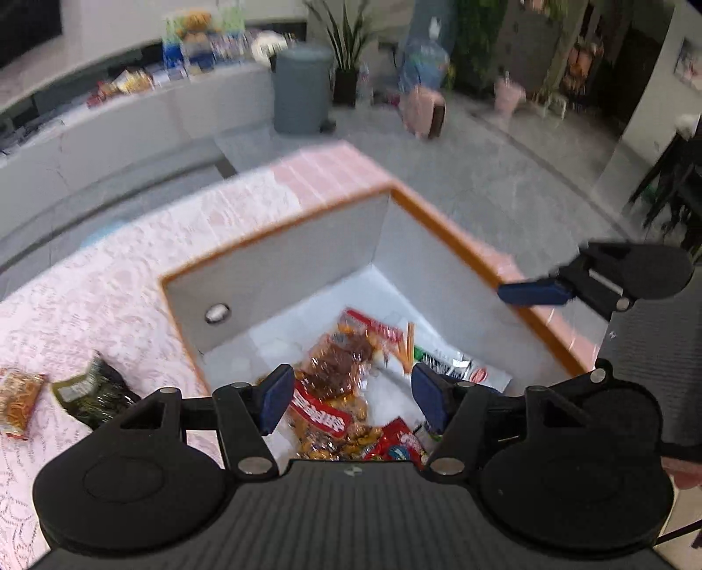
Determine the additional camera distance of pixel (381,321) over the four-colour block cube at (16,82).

not visible

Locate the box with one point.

(281,268)

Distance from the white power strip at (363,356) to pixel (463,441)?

not in this picture

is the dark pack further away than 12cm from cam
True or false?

true

